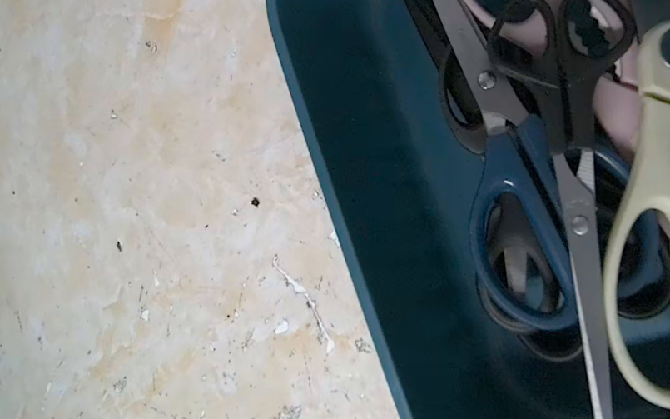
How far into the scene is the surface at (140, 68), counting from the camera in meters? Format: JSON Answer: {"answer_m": 0.362}
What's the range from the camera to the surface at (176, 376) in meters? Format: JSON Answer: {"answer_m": 0.367}
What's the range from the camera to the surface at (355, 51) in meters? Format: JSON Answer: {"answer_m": 0.249}
